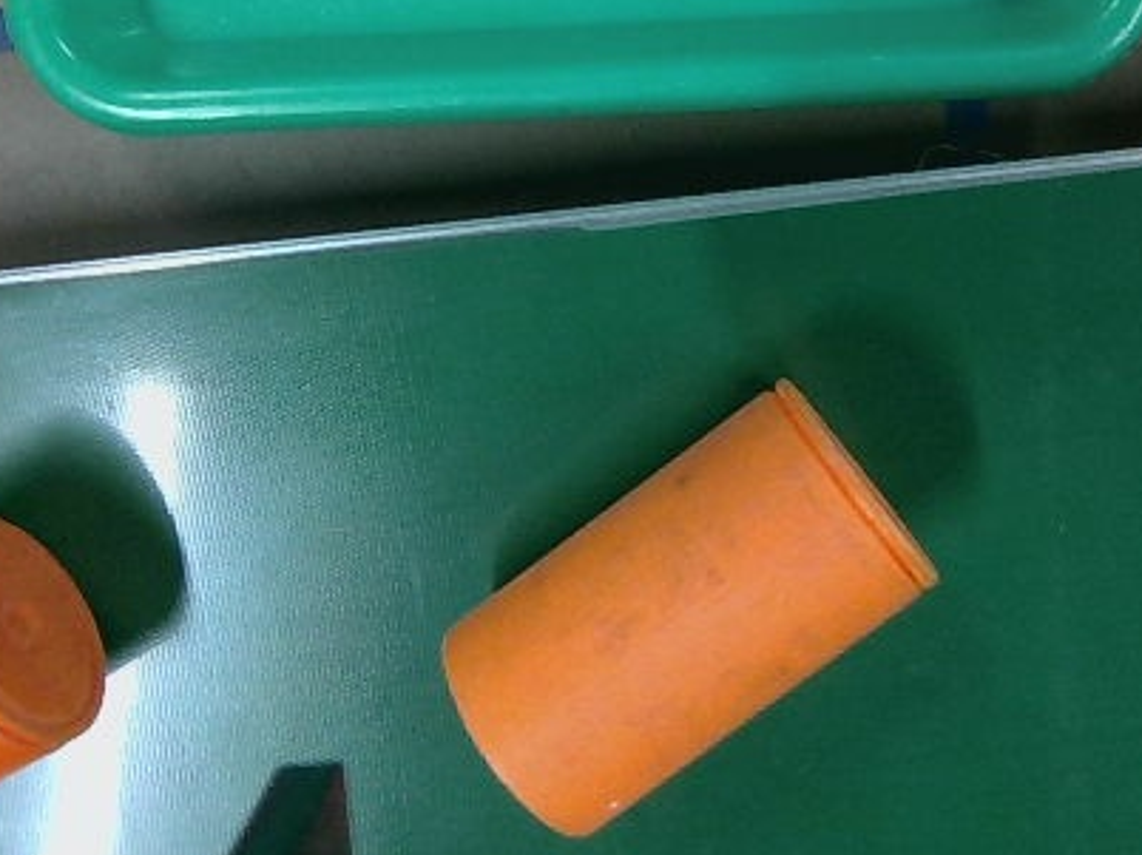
Report the longest visible dimension of the orange cylinder at column 757, row 558. 84 millimetres
is the orange cylinder at column 757, row 558 over 80 millimetres wide
True or false? false
